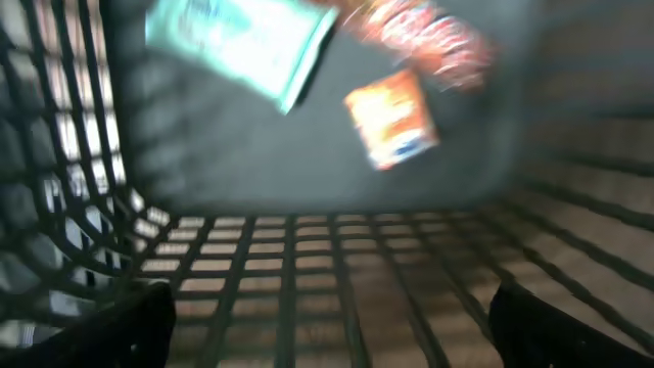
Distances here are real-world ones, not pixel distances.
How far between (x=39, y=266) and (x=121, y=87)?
150 mm

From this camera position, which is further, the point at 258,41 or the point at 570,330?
the point at 258,41

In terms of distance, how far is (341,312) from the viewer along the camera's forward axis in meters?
0.190

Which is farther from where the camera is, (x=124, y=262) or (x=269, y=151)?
(x=269, y=151)

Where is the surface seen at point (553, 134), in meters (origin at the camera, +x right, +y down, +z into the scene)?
(0.189, -0.042, 0.278)

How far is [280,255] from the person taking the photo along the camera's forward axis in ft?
0.807

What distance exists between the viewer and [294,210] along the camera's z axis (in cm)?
31.3

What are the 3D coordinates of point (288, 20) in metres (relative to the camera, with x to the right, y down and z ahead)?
(-0.032, -0.126, 0.255)

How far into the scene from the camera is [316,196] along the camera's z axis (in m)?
0.313

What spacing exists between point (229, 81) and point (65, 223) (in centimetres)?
16.0

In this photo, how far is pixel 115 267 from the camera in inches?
8.70

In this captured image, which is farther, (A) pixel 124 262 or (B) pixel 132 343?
(A) pixel 124 262

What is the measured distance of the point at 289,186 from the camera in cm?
31.0

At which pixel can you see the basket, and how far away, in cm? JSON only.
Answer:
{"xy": [307, 267], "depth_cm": 23.2}

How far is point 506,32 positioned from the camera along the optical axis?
0.944 feet

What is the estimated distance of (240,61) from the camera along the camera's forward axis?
10.22 inches

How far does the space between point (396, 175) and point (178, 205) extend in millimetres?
205

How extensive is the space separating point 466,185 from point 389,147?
9.5 cm
